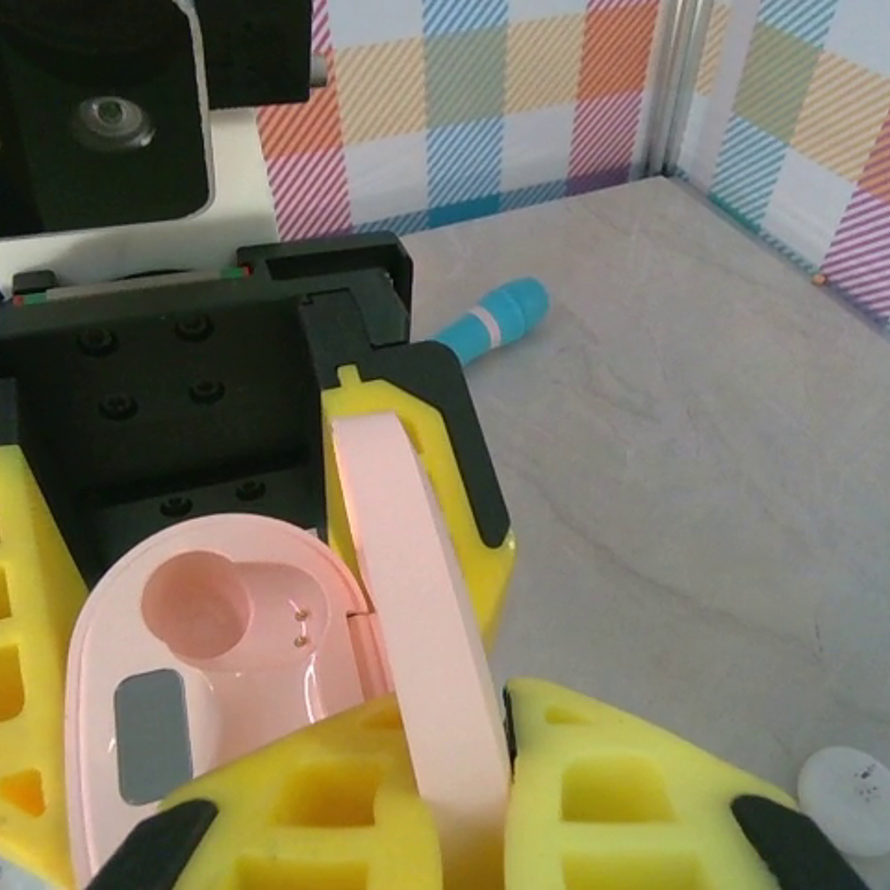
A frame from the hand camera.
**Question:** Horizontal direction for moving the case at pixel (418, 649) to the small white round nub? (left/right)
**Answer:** Right.

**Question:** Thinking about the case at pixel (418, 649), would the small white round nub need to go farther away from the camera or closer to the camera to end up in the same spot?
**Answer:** Closer.

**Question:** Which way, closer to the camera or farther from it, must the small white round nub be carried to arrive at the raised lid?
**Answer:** Closer.

